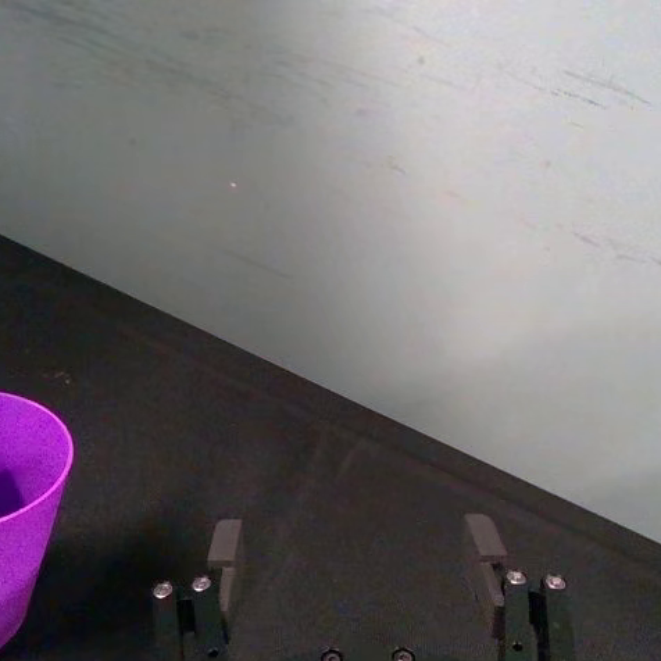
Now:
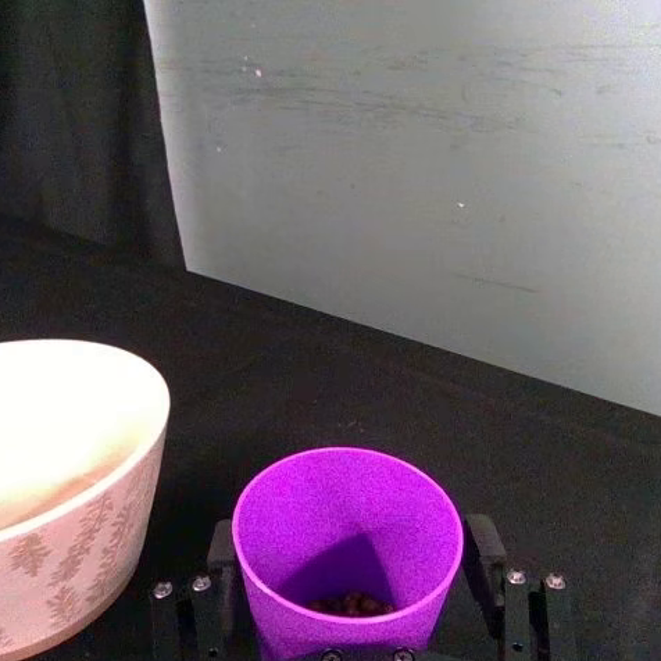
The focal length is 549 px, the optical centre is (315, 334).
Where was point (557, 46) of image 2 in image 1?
[331, 62]
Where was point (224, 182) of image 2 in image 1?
out of view
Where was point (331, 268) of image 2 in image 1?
[100, 223]
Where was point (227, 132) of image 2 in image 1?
out of view
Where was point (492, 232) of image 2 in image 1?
[257, 217]
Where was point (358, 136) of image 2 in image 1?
[144, 94]
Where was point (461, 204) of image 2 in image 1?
[234, 184]
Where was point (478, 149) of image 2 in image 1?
[254, 137]
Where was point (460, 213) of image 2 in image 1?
[231, 193]
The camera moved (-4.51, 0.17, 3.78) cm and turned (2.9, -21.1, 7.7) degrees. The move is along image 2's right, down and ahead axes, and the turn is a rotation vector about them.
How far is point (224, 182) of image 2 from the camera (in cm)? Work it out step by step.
Same point in image 1: out of view, so can't triangulate
Depth ≈ 89.5 cm
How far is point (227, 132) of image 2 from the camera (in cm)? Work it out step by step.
Same point in image 1: out of view, so can't triangulate
Depth ≈ 85.5 cm
